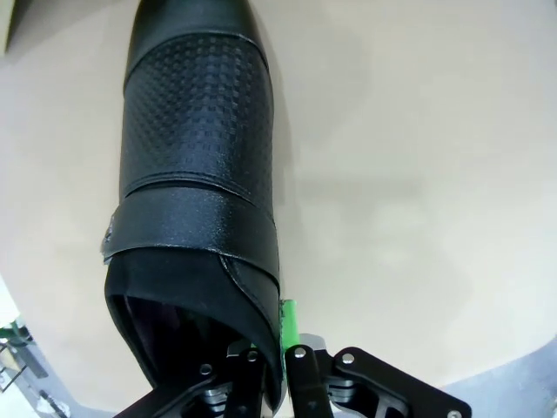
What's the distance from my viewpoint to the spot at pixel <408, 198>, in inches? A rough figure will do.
Approximately 8 in.

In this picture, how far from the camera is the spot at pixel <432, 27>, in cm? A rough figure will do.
Approximately 16 cm.

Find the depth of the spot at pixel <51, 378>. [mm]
Approximately 1765 mm.

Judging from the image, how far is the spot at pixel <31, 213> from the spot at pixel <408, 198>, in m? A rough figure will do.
Approximately 0.32 m.

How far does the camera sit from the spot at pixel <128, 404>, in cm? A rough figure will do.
Approximately 30 cm.

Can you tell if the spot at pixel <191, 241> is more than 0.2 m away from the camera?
No.

